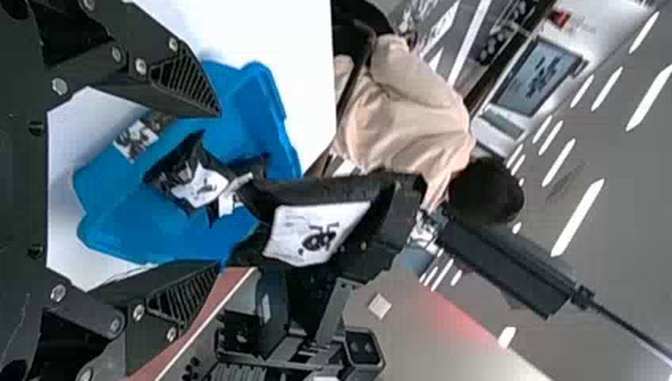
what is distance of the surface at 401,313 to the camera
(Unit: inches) 103.1 inches
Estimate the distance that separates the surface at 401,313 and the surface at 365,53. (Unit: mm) 2147 millimeters
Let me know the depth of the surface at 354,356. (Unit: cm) 35.1 centimeters
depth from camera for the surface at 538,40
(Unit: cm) 144.5 centimeters
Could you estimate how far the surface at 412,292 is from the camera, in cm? 268.4 centimeters
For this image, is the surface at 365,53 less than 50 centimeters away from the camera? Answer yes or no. no
